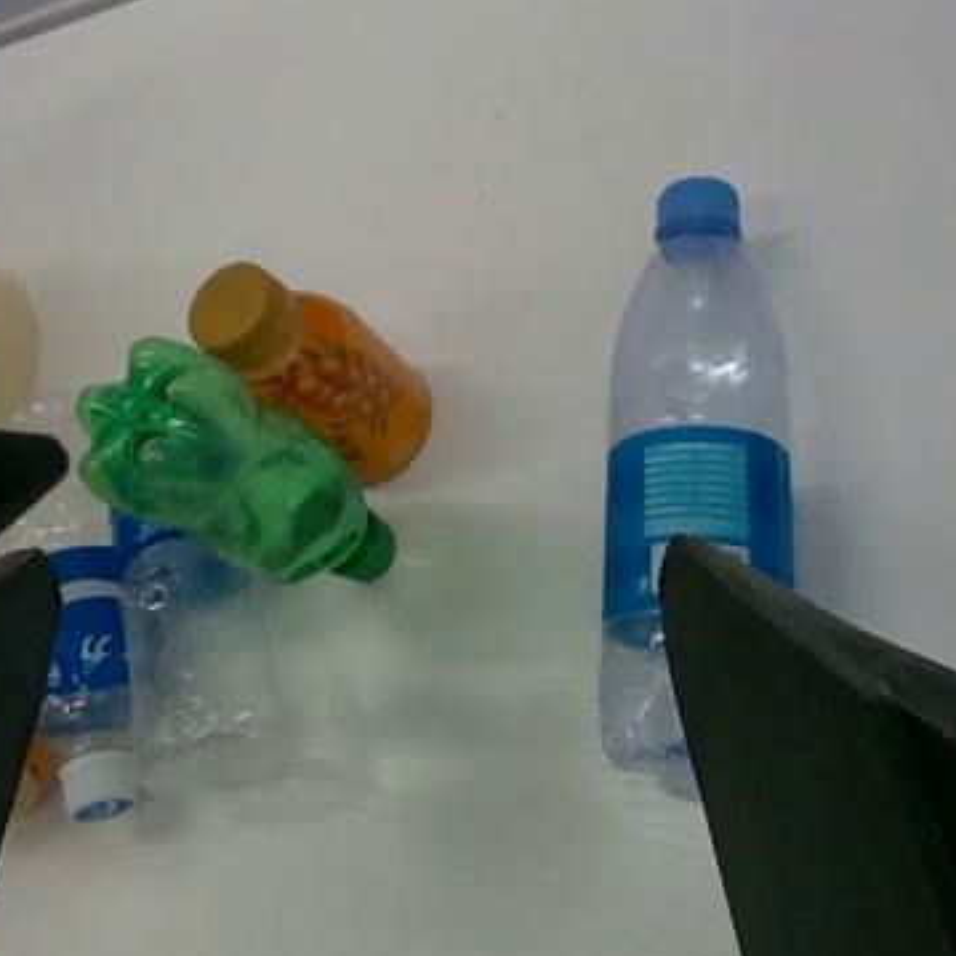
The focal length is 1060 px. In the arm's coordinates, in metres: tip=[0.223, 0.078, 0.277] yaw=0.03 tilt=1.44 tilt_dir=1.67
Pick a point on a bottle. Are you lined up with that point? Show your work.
Bottle: pixel (699, 416)
Spot straight below the gripper: (767, 838)
Gap right in the image ≈ 0.015 m (as if seen from straight overhead; perspective puts the point's pixel left of the landing spot)
Gap up in the image ≈ 0.125 m
Image right, in the arm's axes = (cos(yaw), sin(yaw)) = (cos(0.03), sin(0.03)) = (1.000, 0.030)
Image up, in the arm's axes = (-sin(yaw), cos(yaw)) = (-0.030, 1.000)
Move = gap right · image right + gap up · image up = 0.015 · (1.000, 0.030) + 0.125 · (-0.030, 1.000) = (0.011, 0.125) m
New position = tip + move = (0.223, 0.078) + (0.011, 0.125) = (0.234, 0.203) m
Length of the move = √(0.011² + 0.125²) = 0.125 m
Lined up (within 0.02 m)? 0.125 ≥ 0.02, so no
